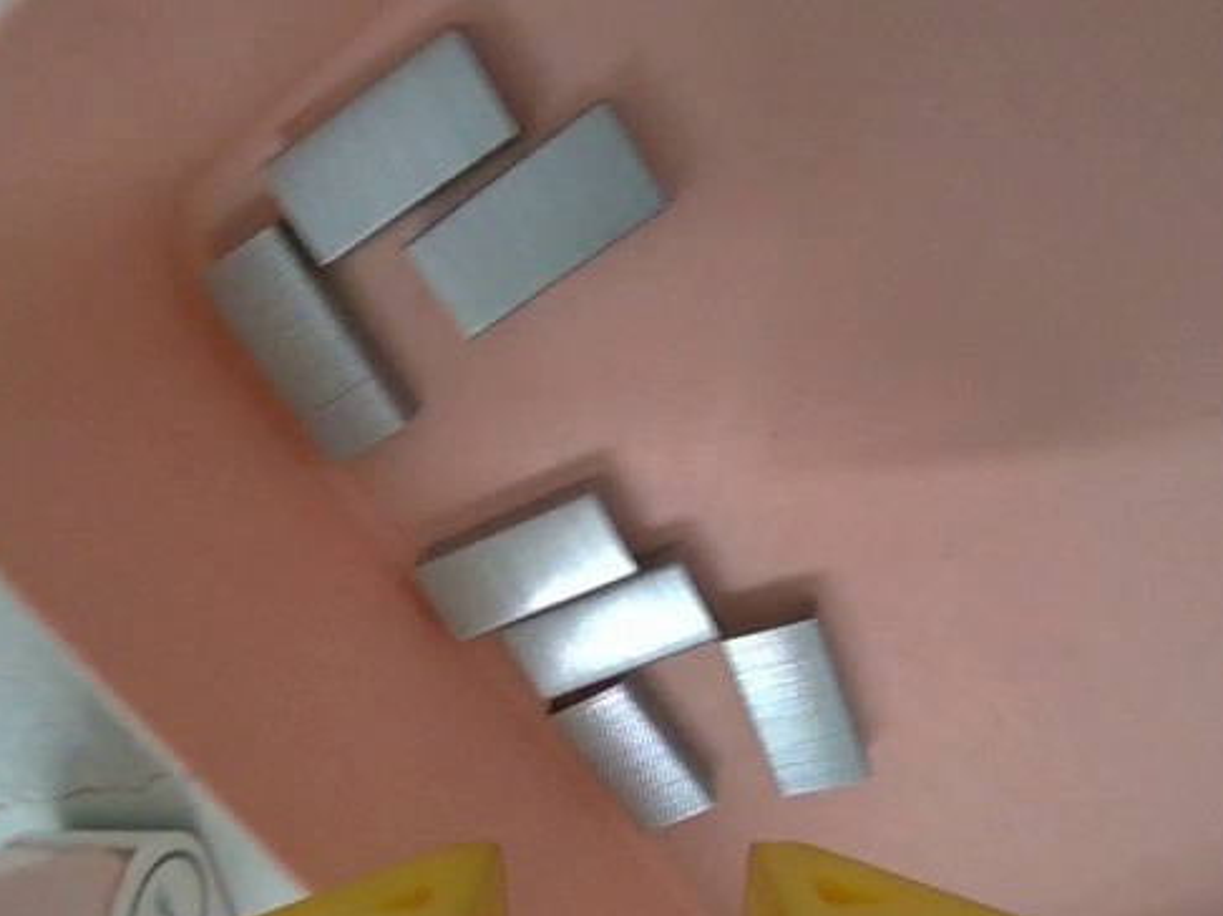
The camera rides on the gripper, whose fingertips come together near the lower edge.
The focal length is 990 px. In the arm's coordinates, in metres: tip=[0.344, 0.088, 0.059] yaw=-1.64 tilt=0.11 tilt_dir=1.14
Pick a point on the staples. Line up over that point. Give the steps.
Staples: pixel (612, 627)
Spot straight below the gripper: (650, 656)
Gap right in the picture: about -0.005 m
Gap up in the picture: about 0.004 m
Picture right, in the arm's axes = (cos(yaw), sin(yaw)) = (cos(-1.64), sin(-1.64)) = (-0.069, -0.998)
Picture up, in the arm's axes = (-sin(yaw), cos(yaw)) = (0.998, -0.069)
Move = gap right * picture right + gap up * picture up = -0.005 * (-0.069, -0.998) + 0.004 * (0.998, -0.069) = (0.004, 0.005) m
New position = tip + move = (0.344, 0.088) + (0.004, 0.005) = (0.348, 0.093) m
Distance to move = sqrt(0.004^2 + 0.005^2) = 0.006 m
Lined up to begin with (within 0.02 m)? 0.006 < 0.02, so yes
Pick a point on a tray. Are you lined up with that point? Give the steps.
Tray: pixel (1020, 295)
Spot straight below the gripper: (650, 656)
Gap right in the picture: about 0.041 m
Gap up in the picture: about 0.047 m
Picture right, in the arm's axes = (cos(yaw), sin(yaw)) = (cos(-1.64), sin(-1.64)) = (-0.069, -0.998)
Picture up, in the arm's axes = (-sin(yaw), cos(yaw)) = (0.998, -0.069)
Move = gap right * picture right + gap up * picture up = 0.041 * (-0.069, -0.998) + 0.047 * (0.998, -0.069) = (0.044, -0.044) m
New position = tip + move = (0.344, 0.088) + (0.044, -0.044) = (0.388, 0.044) m
Distance to move = sqrt(0.044^2 + (-0.044)^2) = 0.062 m
Lined up (within 0.02 m)? 0.062 >= 0.02, so no
